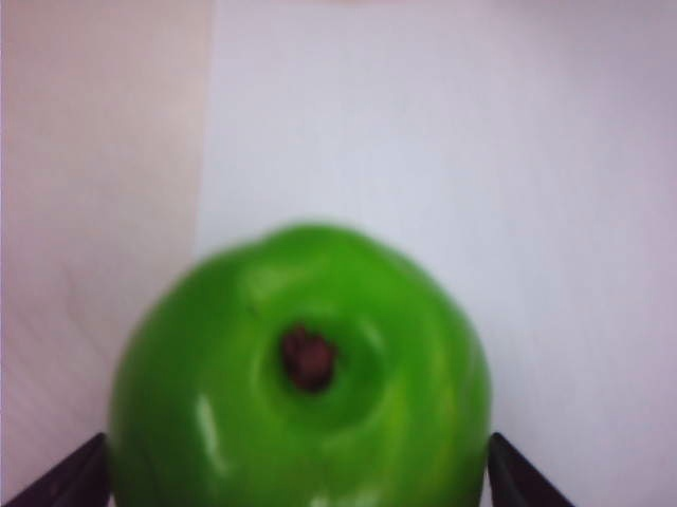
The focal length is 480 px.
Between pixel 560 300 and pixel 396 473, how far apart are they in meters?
0.113

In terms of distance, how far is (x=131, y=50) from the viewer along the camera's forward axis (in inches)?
7.78

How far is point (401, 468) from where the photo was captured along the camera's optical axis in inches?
2.85

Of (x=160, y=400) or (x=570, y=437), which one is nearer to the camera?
(x=160, y=400)

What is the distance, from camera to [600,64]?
0.738 ft

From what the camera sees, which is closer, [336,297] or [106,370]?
[336,297]

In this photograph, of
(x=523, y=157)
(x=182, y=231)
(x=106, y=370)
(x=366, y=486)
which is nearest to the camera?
(x=366, y=486)

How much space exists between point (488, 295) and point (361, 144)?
0.244 feet

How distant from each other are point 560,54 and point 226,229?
175 mm

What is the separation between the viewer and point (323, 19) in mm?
219

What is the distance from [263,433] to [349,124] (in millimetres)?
142

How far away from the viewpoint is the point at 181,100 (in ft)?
0.615

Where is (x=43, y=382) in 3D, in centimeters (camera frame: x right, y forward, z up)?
(-8.3, 13.4, -3.6)

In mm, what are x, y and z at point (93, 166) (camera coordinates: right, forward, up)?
(-88, 169, 30)

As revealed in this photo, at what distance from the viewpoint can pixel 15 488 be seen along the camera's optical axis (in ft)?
0.397

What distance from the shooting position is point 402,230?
169 millimetres

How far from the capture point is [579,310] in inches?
6.36
